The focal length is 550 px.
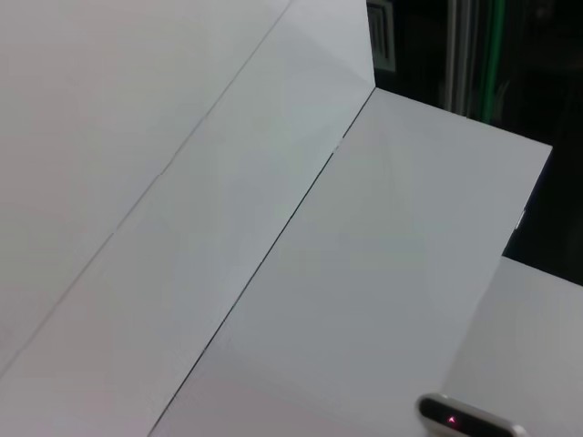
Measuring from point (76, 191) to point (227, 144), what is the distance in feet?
0.855

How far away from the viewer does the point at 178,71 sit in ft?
2.249

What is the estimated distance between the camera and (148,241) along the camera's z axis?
744 mm

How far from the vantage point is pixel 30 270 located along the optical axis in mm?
600

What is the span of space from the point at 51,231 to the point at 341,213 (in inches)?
22.40

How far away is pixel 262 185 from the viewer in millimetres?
934

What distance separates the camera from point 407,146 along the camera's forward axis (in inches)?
44.18

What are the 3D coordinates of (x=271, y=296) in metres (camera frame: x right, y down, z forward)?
(-0.024, 0.133, 0.975)

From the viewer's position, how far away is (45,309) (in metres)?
0.639

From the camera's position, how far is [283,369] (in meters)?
0.920

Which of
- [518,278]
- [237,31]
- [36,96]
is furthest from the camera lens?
[518,278]

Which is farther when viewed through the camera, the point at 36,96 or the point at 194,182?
the point at 194,182

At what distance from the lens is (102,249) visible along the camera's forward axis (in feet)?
2.226

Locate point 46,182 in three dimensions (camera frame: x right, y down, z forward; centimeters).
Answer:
(-24.6, -4.0, 57.8)

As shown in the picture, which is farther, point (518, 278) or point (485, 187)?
point (518, 278)

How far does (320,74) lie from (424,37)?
2.155 metres

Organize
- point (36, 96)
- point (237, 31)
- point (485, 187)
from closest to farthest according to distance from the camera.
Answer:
1. point (36, 96)
2. point (237, 31)
3. point (485, 187)

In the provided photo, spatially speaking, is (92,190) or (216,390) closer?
(92,190)

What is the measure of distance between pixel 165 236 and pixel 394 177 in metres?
0.506

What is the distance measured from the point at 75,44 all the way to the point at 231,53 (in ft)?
0.845

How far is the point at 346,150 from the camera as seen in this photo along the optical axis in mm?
1116

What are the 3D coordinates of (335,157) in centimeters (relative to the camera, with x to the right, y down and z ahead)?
(10.1, -12.8, 110.9)

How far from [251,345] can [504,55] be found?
2.482 meters
